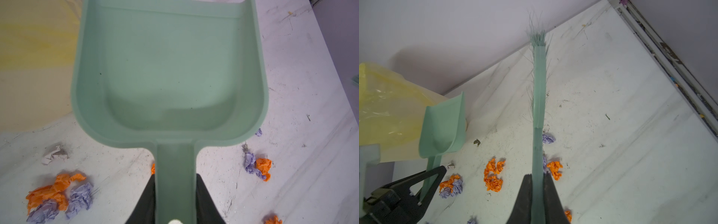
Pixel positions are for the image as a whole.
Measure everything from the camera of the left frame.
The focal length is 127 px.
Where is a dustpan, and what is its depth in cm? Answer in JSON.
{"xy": [169, 74], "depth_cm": 11.7}
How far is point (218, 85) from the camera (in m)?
0.119
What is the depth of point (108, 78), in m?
0.113
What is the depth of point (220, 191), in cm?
25.5
